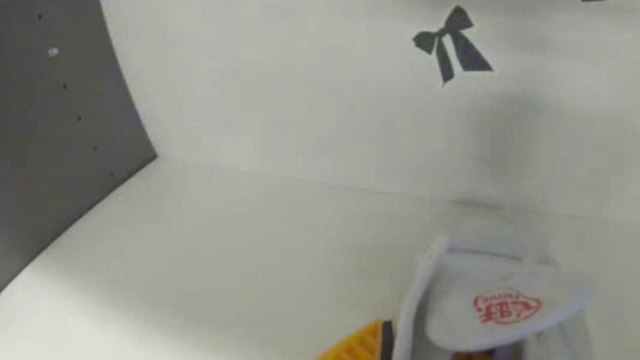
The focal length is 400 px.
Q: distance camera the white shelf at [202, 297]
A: 206 mm.
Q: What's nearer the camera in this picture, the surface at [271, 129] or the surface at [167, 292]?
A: The surface at [167, 292].
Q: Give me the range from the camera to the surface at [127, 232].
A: 259 mm.
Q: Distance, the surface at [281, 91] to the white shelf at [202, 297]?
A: 150 mm.
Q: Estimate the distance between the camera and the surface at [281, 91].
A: 241 mm.
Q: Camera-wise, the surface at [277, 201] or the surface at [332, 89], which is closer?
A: The surface at [332, 89].
